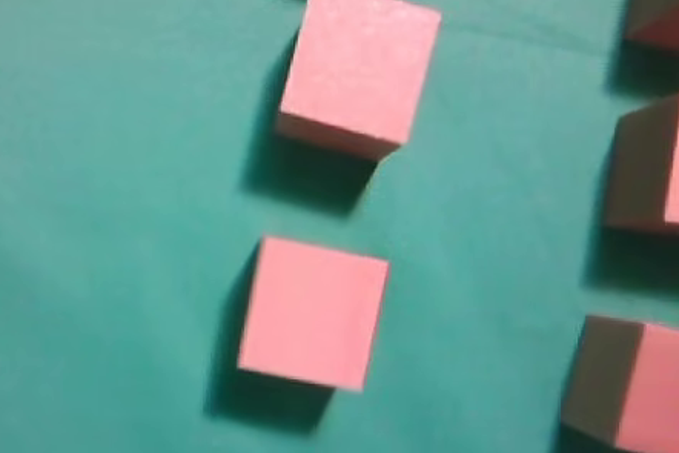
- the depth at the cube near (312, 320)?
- 17.4cm
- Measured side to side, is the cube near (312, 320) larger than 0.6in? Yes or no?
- yes
